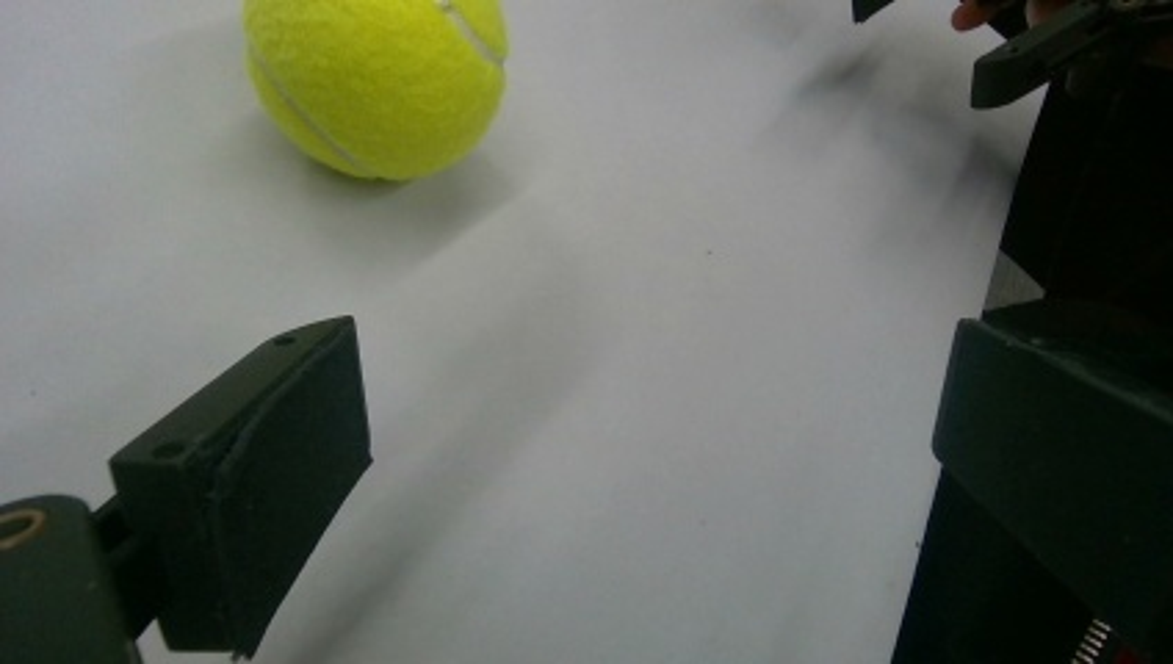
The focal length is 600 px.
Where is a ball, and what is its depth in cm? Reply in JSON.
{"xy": [377, 84], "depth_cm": 13.6}
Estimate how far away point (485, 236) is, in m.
0.188
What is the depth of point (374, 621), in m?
0.132
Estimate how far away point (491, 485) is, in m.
0.155
